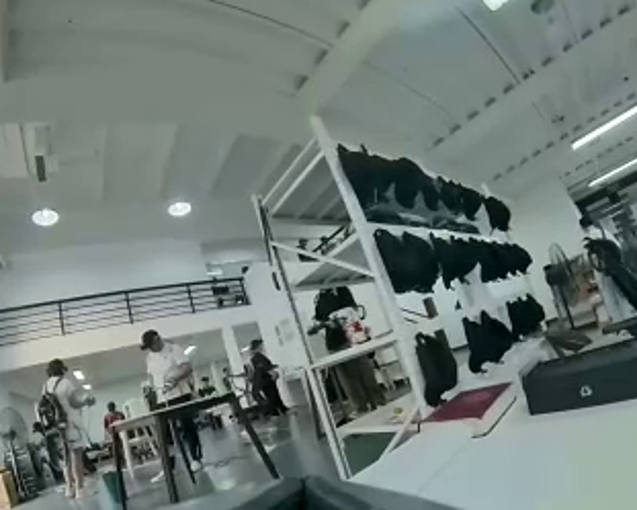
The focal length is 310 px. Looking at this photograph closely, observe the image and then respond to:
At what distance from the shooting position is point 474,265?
5.087 ft

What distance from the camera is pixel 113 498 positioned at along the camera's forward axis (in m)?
1.881

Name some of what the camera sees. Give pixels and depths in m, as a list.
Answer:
- red book (474, 406): 0.566 m

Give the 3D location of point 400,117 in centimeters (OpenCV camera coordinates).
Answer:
(76.3, -131.0, 287.9)

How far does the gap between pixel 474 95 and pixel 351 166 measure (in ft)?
7.958

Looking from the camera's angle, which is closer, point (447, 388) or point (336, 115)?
point (447, 388)

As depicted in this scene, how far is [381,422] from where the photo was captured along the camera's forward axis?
114.5 cm

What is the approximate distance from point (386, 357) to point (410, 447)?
4.040 meters

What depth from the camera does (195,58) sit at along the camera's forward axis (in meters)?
1.769

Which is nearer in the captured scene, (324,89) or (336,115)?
(324,89)

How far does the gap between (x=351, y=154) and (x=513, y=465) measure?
117.4cm

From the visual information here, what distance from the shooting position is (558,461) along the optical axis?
295 millimetres

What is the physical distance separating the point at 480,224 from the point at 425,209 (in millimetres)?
818

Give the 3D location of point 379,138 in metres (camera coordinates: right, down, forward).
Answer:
(0.604, -1.170, 3.076)

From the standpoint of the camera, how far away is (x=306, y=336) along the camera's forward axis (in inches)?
57.52

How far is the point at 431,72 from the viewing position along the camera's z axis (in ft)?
7.997

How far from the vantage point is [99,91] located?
1635mm

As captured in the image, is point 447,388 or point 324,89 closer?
point 447,388
